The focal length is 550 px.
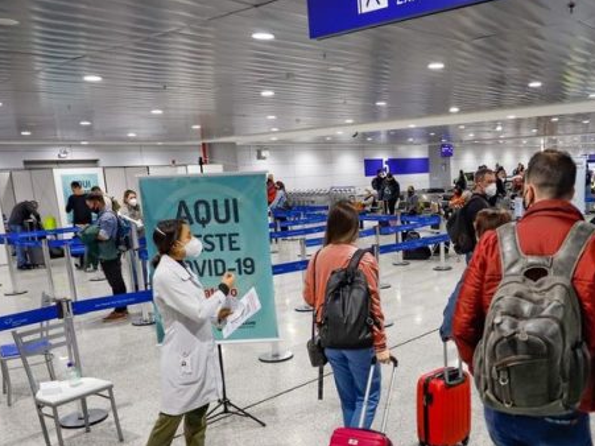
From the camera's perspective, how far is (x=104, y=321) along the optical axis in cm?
842

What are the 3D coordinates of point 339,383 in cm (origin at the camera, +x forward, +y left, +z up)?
(323, -26, -96)

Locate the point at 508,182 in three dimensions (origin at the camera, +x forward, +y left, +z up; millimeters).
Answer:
(21856, -8847, 1708)

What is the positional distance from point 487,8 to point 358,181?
2749cm

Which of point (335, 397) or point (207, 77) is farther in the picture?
point (207, 77)

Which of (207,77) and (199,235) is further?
(207,77)

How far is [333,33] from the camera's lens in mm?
3003

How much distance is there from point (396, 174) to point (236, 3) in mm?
27779

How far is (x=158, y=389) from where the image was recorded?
540 centimetres

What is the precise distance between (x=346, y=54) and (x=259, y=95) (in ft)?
13.6

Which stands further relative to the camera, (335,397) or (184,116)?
(184,116)

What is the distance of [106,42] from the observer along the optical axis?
6.81 metres

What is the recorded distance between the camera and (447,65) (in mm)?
8337

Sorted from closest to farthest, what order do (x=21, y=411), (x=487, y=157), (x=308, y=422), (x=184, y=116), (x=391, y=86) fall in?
(x=308, y=422) < (x=21, y=411) < (x=391, y=86) < (x=184, y=116) < (x=487, y=157)

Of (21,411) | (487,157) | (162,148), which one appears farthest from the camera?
(487,157)

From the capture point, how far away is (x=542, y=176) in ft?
5.84

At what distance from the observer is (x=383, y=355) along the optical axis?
3.03m

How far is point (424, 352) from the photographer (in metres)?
5.62

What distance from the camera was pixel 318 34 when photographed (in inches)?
125

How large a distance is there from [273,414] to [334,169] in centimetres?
2711

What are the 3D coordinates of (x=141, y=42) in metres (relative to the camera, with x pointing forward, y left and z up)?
(6.87, 1.70, 2.05)

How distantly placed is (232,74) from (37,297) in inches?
211

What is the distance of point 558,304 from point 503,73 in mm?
8487
